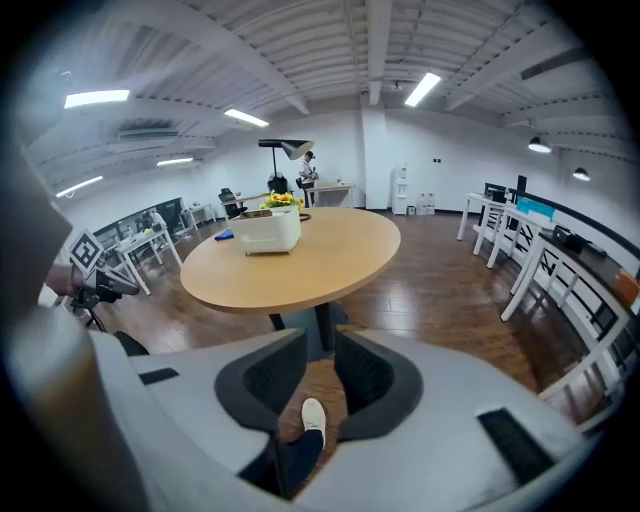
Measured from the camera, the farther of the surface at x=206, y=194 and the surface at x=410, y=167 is the surface at x=206, y=194.
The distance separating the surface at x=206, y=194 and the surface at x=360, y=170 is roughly 17.3 feet.
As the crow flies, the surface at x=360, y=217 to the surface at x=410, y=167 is 11.0 feet.
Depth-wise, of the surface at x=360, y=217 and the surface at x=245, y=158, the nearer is the surface at x=360, y=217.
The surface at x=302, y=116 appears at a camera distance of 9.7 feet.
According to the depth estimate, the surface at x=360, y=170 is 10.7 feet from the camera.
